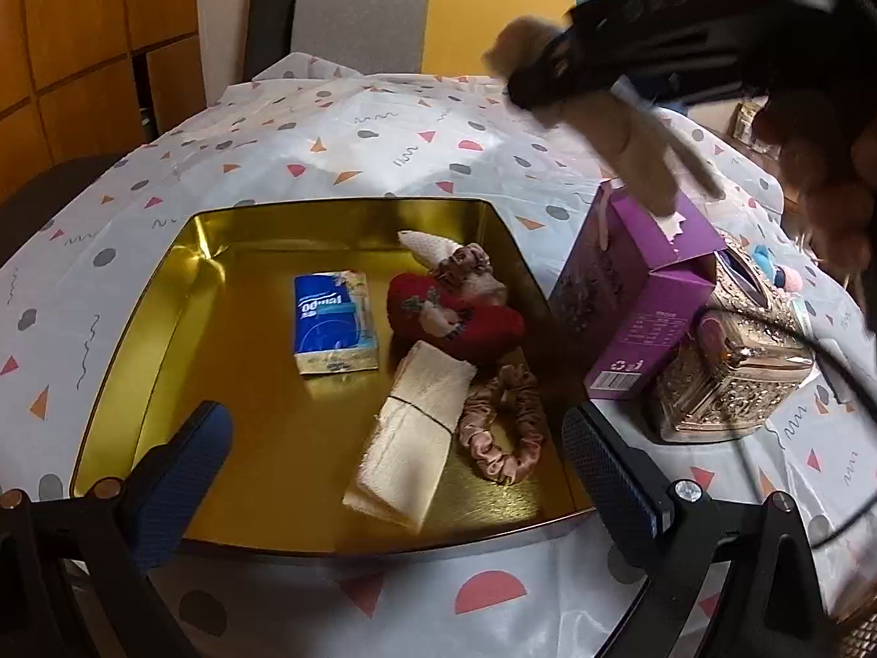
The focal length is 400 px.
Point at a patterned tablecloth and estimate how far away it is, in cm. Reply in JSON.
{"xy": [334, 138], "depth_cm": 54.3}
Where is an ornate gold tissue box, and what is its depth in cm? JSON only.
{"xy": [729, 378], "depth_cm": 17.6}
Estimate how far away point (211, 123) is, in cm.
71.7
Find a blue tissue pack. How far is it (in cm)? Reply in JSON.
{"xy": [331, 323], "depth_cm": 25.7}
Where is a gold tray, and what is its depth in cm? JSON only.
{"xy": [153, 326], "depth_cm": 25.7}
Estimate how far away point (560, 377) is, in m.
0.225
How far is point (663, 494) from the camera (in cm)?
6.1
